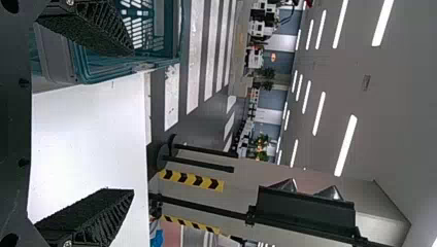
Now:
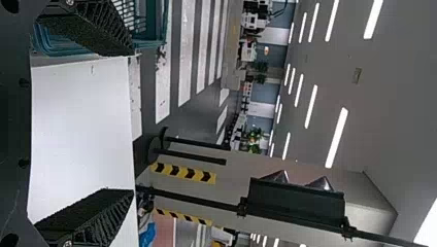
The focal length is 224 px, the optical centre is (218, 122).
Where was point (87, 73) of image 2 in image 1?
[107, 89]
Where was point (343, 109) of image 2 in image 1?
[352, 117]
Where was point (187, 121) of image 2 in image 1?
[194, 129]
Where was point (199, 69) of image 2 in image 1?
[207, 77]
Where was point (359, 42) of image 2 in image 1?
[367, 50]
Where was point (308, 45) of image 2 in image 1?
[316, 52]
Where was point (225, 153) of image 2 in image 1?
[232, 161]
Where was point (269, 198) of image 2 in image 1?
[278, 206]
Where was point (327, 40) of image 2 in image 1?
[334, 47]
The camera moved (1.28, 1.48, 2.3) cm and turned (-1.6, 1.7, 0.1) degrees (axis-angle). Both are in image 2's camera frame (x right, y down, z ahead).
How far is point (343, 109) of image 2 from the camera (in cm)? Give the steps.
Match in image 1: (352, 117)
Lens distortion: small
With the camera's turn undone = (352, 117) rotated by (1.6, -1.7, -0.1) degrees = (343, 111)
Disparity in y = 111 - 109 = 2 px, too small to triangulate
Depth ≈ 393.1 cm
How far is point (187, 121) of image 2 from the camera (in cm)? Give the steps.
Match in image 1: (194, 129)
Lens distortion: small
With the camera's turn undone = (194, 129) rotated by (1.6, -1.7, -0.1) degrees = (187, 123)
Disparity in y = 123 - 121 = 2 px, too small to triangulate
Depth ≈ 389.7 cm
